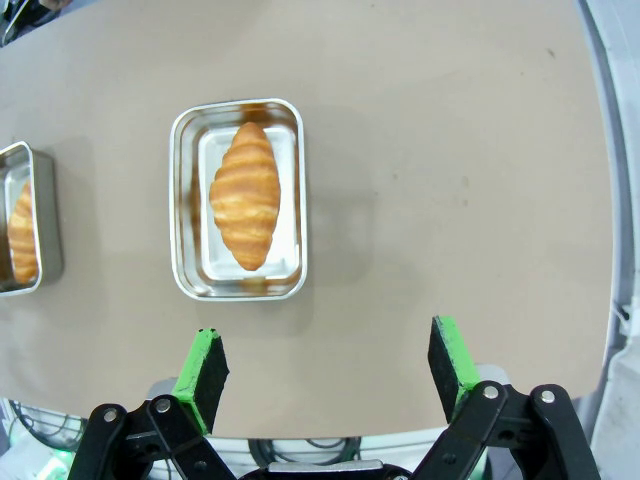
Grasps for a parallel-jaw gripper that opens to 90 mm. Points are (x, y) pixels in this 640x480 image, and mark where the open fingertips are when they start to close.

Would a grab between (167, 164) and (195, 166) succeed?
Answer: Yes

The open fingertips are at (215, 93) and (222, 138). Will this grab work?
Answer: Yes

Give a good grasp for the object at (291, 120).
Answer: [[165, 217], [205, 208]]

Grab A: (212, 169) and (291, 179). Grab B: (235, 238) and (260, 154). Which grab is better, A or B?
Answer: A

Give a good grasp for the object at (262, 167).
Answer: [[206, 196], [291, 196]]

